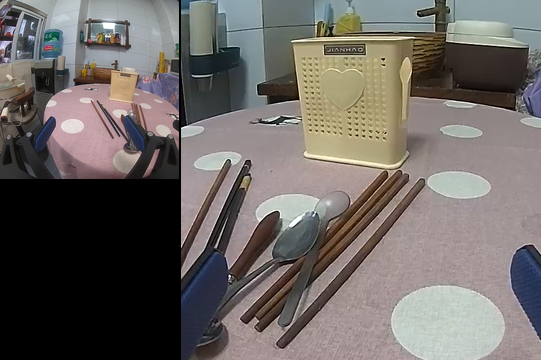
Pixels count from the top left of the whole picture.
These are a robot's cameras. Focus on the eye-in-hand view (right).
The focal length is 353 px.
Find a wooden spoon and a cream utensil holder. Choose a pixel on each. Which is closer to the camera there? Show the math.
Wooden spoon: pixel (259, 238), depth ≈ 27.2 cm
Cream utensil holder: pixel (354, 101), depth ≈ 41.4 cm
Depths: 27.2 < 41.4
Closer to the camera: wooden spoon
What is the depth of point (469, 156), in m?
0.466
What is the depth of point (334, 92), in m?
0.419
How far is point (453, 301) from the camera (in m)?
0.215
